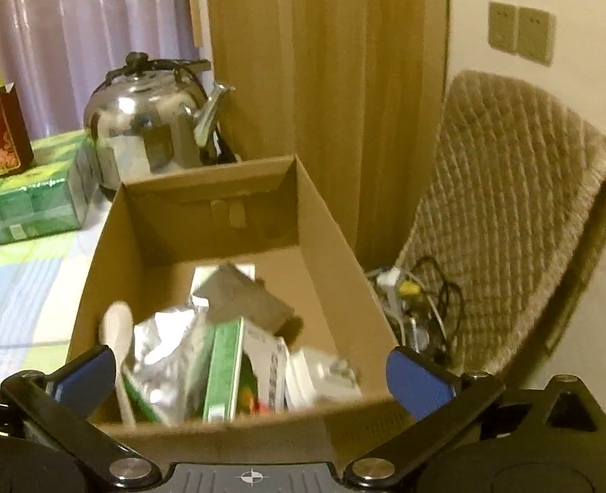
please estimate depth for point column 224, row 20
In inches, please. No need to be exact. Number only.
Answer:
26
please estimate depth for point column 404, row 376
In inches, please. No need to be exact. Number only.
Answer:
5
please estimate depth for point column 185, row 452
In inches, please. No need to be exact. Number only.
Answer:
8
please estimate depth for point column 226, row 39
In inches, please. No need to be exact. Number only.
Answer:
27
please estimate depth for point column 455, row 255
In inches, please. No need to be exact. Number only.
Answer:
31
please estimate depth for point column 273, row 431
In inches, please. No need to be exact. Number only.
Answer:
8
